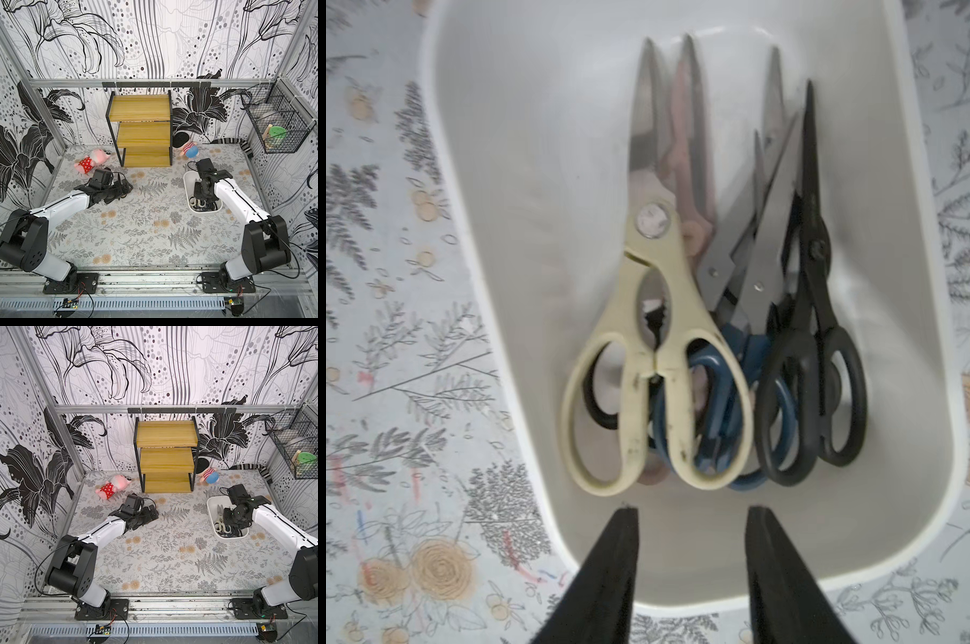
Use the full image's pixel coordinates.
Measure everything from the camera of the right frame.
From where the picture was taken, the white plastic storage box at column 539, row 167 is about 197 millimetres away.
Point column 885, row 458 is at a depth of 158 millimetres.
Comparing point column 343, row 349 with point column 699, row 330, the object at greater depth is point column 343, row 349.
